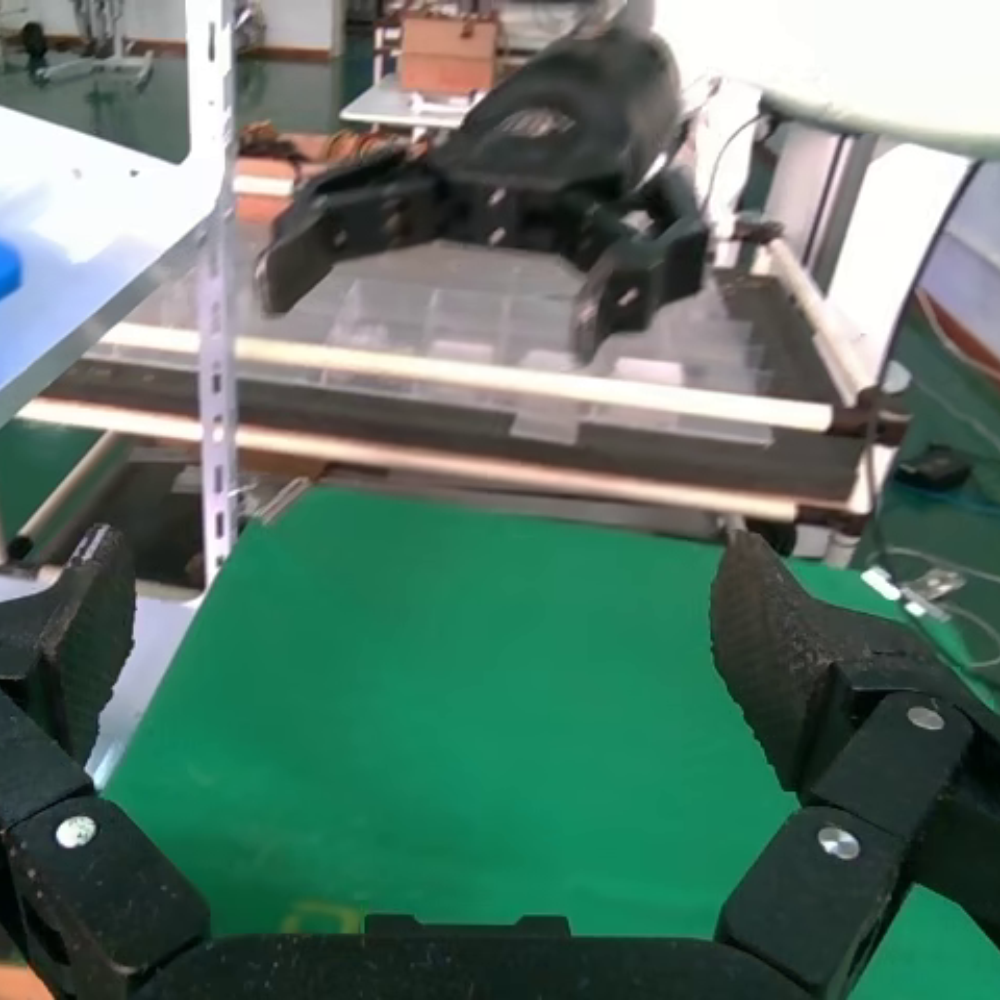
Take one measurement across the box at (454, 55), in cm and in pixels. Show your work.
Actual size ≈ 28.7 cm
Endpoints: (400, 54), (496, 57)
Size in pixels = √((496 − 400)² + (57 − 54)²) = 96 px
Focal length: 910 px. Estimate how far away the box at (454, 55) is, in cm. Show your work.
Depth = focal length × actual size / size in pixels = 910 × 28.7 / 96 = 272.1 cm
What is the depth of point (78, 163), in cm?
57.6
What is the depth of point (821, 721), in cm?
12.5
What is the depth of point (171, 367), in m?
1.075
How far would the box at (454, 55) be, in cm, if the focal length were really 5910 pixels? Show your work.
Depth = focal length × actual size / size in pixels = 5910 × 28.7 / 96 = 1766.8 cm
